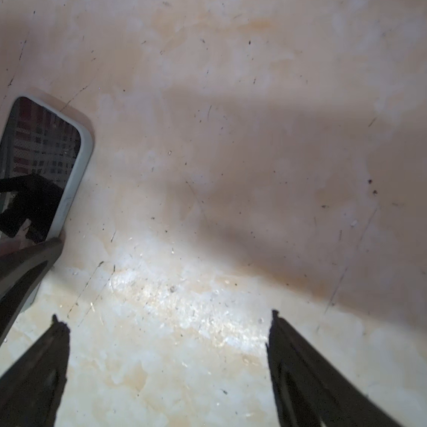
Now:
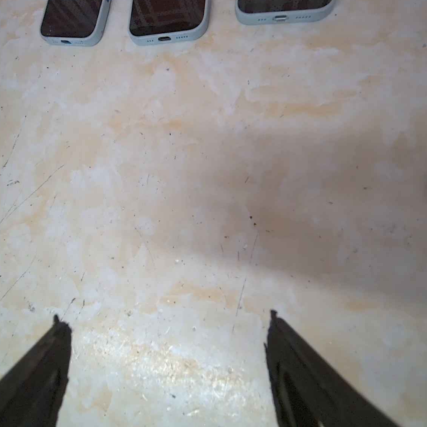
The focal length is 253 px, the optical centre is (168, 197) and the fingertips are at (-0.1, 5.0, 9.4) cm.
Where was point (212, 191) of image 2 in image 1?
[310, 136]
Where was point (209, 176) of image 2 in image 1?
[308, 113]
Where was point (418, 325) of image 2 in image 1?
out of view
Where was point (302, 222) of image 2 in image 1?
out of view
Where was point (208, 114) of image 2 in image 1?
[319, 9]
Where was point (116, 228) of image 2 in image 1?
[159, 179]
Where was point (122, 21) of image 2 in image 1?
out of view
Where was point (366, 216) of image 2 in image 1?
out of view
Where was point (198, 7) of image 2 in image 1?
out of view
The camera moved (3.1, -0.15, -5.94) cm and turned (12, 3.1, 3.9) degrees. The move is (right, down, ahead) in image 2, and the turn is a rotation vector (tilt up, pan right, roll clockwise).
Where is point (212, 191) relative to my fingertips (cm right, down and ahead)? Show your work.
Match in image 1: (310, 136)
Lens distortion: small
Without the rotation = (310, 136) rotated by (-12, -3.1, -3.9) degrees = (286, 183)
Shift in x = 286 - 212 = 74 px
Pixels from centre = 286 - 168 = 118 px
Depth = (focal length * move right - pixels from centre * move ahead) / shift = (253 * 3.1 - 118 * (-5.94)) / 74 = (784.3 - (-700.92)) / 74 = 1485.22 / 74 = 20.1 cm
Right of the camera = (x - centre x) * depth / focal length = (212 - 168) * 20.1 / 253 = 3.5 cm
Down from the camera = (y - centre y) * depth / focal length = (191 - 197) * 20.1 / 253 = -0.5 cm
Offset = (right, down, depth) - fingertips = (3.5, -0.5, 20.1) - (-0.1, 5.0, 9.4) = (3.6, -5.5, 10.7) cm
Between the fingers? no
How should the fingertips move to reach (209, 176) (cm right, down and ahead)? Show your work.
Match in image 1: (308, 113)
Lens distortion: small
Without the rotation = (308, 113) rotated by (-12, -3.1, -3.9) degrees = (281, 162)
Shift in x = 281 - 209 = 72 px
Pixels from centre = 281 - 168 = 113 px
Depth = (focal length * move right - pixels from centre * move ahead) / shift = (253 * 3.1 - 113 * (-5.94)) / 72 = (784.3 - (-671.22)) / 72 = 1455.52 / 72 = 20.2 cm
Right of the camera = (x - centre x) * depth / focal length = (209 - 168) * 20.2 / 253 = 3.3 cm
Down from the camera = (y - centre y) * depth / focal length = (176 - 197) * 20.2 / 253 = -1.7 cm
Offset = (right, down, depth) - fingertips = (3.3, -1.7, 20.2) - (-0.1, 5.0, 9.4) = (3.4, -6.7, 10.8) cm
Between the fingers? no
